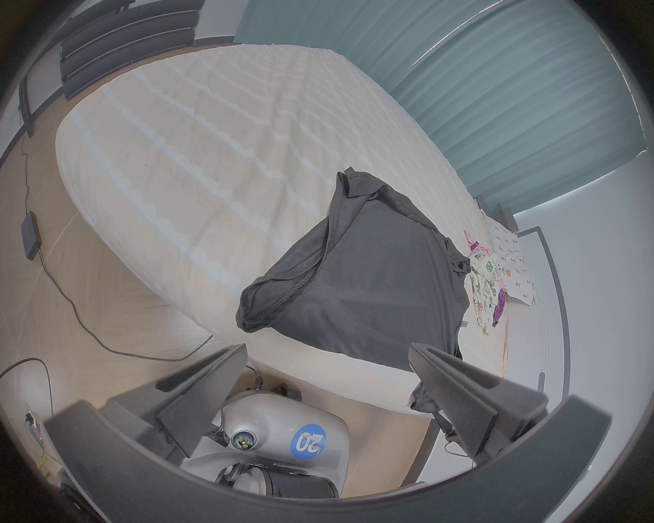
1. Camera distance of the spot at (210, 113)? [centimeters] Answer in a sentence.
The z-distance from the camera to the spot at (210, 113) is 20.5 centimetres.
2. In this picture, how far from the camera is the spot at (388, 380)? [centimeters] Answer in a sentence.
The camera is separated from the spot at (388, 380) by 25.2 centimetres.
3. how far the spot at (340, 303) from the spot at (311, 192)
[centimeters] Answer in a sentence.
Between the spot at (340, 303) and the spot at (311, 192), the distance is 17.4 centimetres.
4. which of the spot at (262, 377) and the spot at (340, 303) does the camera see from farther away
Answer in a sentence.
Ranking the spot at (262, 377) and the spot at (340, 303) by depth, the farther comes out as the spot at (262, 377).
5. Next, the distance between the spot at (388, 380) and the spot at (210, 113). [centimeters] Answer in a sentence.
Going straight from the spot at (388, 380) to the spot at (210, 113) covers 53.4 centimetres.
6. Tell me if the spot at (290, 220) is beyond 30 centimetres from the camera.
no
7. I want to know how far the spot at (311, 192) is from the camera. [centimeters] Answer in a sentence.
The camera sees the spot at (311, 192) at a depth of 26.8 centimetres.
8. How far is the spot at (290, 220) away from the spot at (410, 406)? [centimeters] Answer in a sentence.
The distance separating the spot at (290, 220) and the spot at (410, 406) is roughly 40.6 centimetres.
